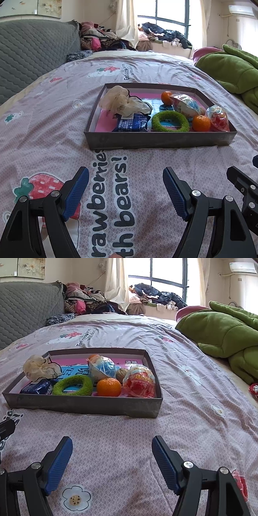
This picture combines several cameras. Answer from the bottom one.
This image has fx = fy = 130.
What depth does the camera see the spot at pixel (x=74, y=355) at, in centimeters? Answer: I'd estimate 37.0 cm.
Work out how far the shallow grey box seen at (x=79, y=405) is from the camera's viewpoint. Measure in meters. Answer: The shallow grey box seen at (x=79, y=405) sits about 0.189 m away.
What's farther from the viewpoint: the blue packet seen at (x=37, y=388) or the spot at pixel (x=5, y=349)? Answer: The spot at pixel (x=5, y=349) is the farther one.
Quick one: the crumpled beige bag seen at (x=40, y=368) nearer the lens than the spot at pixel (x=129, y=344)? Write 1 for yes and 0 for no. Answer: 1
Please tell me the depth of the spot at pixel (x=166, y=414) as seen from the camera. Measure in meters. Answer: That's 0.211 m.
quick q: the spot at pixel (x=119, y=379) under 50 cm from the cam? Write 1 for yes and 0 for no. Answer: 1
